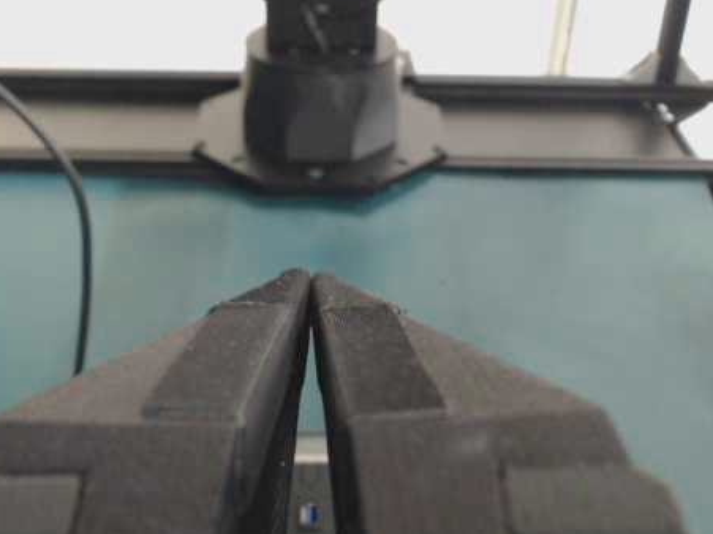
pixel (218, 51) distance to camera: 116.0 cm
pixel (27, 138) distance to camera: 80.3 cm
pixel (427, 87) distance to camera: 90.1 cm
